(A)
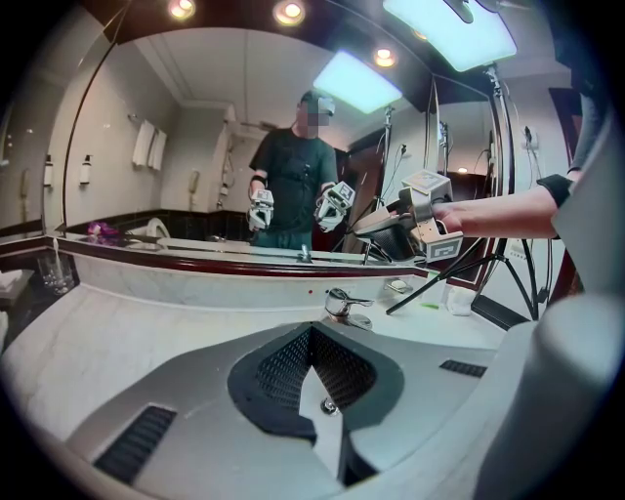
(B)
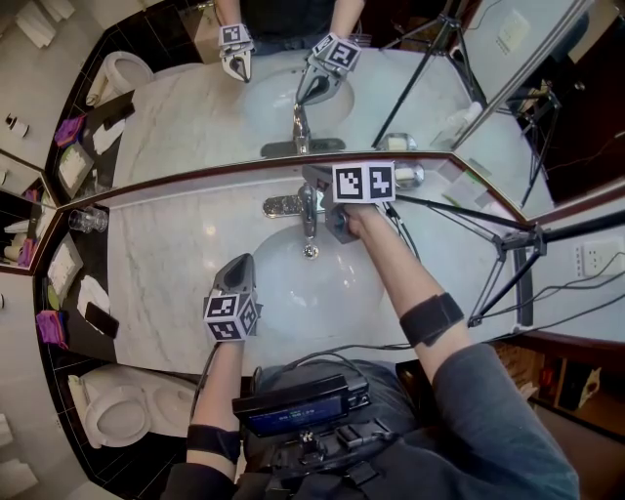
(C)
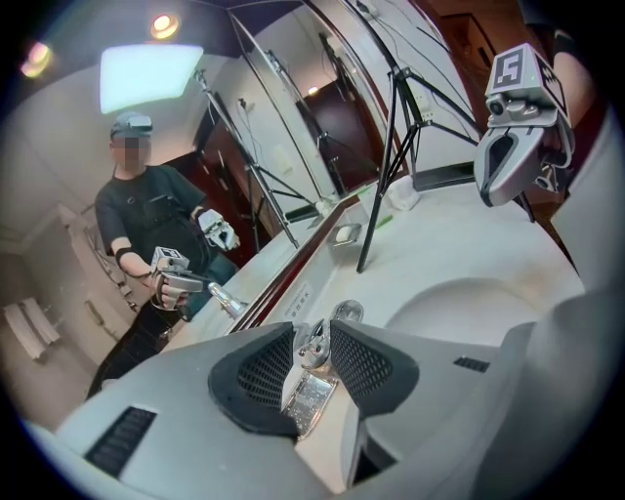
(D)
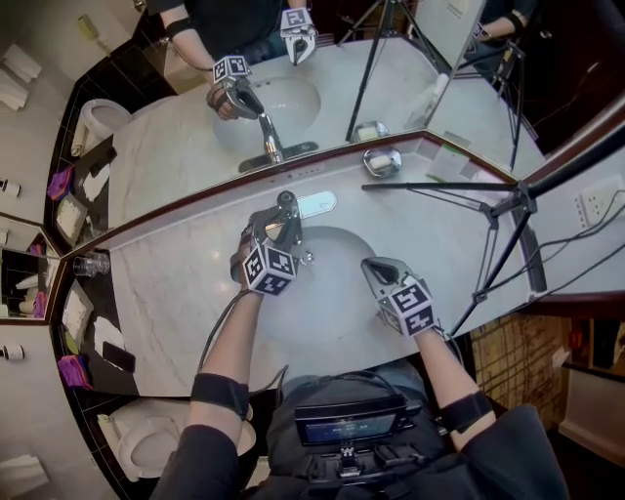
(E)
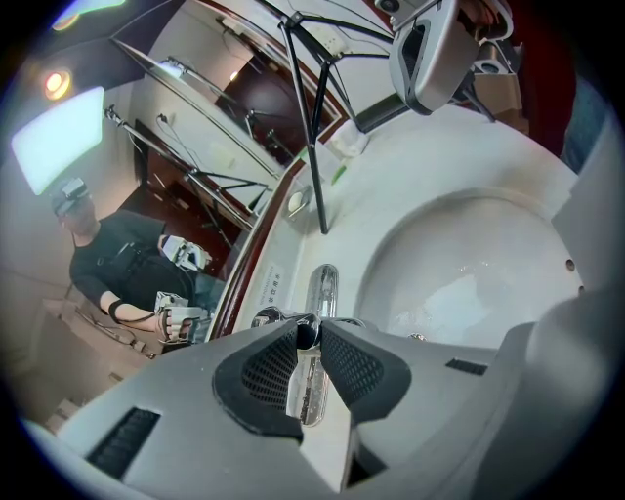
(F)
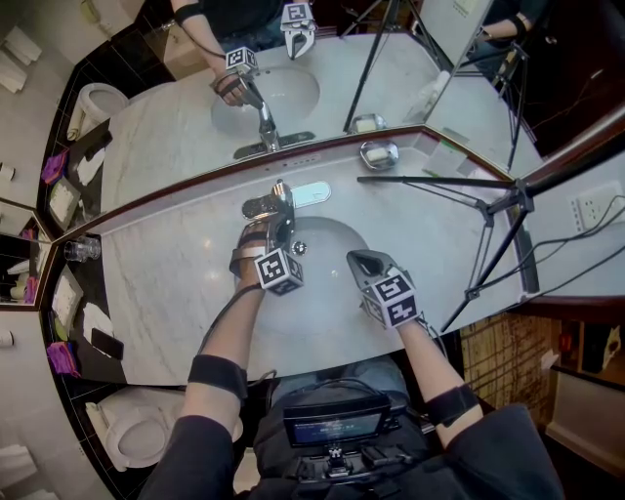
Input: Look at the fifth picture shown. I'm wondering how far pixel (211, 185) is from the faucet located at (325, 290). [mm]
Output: 594 mm
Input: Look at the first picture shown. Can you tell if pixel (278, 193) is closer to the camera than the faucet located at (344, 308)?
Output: no
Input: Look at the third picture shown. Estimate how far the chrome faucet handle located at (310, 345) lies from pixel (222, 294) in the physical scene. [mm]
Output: 257 mm
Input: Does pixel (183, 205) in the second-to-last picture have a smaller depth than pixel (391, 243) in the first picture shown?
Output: no
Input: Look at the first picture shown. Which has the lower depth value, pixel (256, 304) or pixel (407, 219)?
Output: pixel (407, 219)
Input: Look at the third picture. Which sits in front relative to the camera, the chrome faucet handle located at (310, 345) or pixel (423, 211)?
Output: the chrome faucet handle located at (310, 345)
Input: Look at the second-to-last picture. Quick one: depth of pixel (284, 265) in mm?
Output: 330 mm
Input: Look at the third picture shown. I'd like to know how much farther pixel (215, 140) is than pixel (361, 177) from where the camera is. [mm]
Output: 446 mm
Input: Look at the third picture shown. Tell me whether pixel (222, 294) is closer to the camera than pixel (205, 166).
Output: yes
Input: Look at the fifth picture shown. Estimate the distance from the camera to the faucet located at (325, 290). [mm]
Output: 256 mm
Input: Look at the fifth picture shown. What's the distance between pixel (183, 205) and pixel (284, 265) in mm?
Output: 1603 mm
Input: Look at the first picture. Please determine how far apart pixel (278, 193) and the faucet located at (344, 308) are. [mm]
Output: 763 mm
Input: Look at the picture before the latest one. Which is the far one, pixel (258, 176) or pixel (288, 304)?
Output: pixel (258, 176)
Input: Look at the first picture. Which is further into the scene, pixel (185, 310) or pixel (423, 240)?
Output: pixel (185, 310)
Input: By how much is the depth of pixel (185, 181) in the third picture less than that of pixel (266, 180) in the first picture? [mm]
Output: 226 mm
